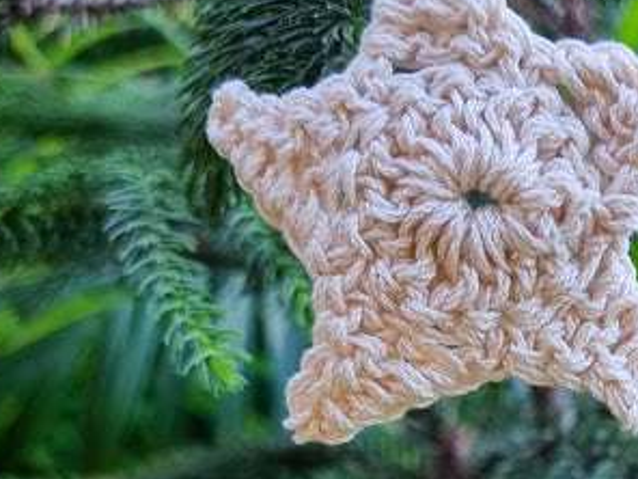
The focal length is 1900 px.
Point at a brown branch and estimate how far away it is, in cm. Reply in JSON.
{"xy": [104, 3], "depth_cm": 32.8}
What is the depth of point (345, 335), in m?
0.254
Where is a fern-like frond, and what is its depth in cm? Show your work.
Pixel: (169, 272)
Edges: (117, 165), (225, 391)
Size in pixels = sqrt((225 - 117)^2 + (391 - 165)^2) = 250 px
True size ≈ 3.9 cm
Distance from the camera = focal length * true size / size in pixels = 1900 * 3.9 / 250 = 29.6 cm
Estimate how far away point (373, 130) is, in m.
0.252
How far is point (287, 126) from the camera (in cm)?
25.5
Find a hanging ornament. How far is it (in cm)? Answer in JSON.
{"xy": [468, 143], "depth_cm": 25.0}
